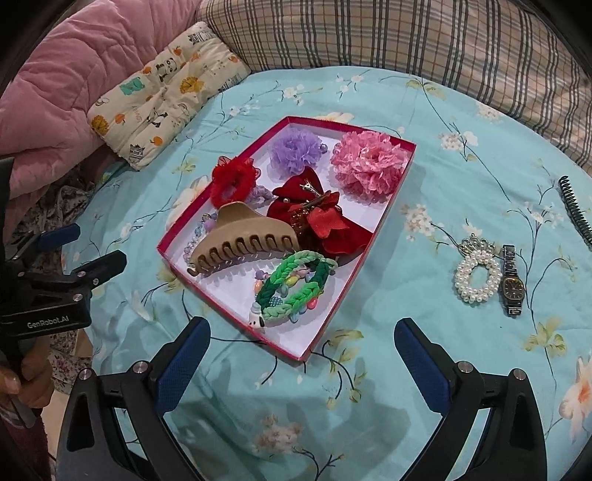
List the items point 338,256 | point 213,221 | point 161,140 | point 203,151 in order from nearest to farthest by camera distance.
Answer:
1. point 338,256
2. point 213,221
3. point 203,151
4. point 161,140

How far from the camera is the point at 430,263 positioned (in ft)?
0.662

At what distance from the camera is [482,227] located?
20.9 cm

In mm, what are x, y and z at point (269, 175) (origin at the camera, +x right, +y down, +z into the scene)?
(-43, -107, 296)

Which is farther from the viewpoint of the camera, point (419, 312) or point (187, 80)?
point (187, 80)

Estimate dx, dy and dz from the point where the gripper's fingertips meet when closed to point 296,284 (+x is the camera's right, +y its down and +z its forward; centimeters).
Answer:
(-0.5, -0.8, 8.2)

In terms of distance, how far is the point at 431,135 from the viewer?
0.910 feet

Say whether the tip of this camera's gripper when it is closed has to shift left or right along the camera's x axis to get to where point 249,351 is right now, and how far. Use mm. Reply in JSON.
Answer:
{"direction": "left", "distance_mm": 45}

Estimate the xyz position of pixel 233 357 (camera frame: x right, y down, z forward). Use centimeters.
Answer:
(-5.9, 9.1, 17.9)

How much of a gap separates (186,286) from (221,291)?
0.153 ft

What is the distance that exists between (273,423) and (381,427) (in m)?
0.087

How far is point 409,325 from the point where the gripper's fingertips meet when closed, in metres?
0.061

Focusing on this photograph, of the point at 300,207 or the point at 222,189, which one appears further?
the point at 222,189

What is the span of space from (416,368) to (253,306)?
13.3 cm

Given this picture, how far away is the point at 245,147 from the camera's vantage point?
1.130 feet

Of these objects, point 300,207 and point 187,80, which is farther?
point 187,80

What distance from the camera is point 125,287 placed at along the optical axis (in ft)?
0.788

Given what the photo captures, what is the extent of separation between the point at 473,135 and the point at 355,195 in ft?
0.830

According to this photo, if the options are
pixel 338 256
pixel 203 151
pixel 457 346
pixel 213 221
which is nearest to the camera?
pixel 457 346

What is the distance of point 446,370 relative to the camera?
0.207ft

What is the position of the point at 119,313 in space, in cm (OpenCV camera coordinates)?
(-20.9, 6.8, 19.5)

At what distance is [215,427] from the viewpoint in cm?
14.8

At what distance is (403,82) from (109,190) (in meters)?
0.691

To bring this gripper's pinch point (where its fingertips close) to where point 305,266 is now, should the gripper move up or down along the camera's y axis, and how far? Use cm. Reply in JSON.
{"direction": "up", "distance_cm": 2.5}

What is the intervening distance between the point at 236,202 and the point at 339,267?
120mm

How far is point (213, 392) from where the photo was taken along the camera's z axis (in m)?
0.164

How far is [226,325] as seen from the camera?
0.196m
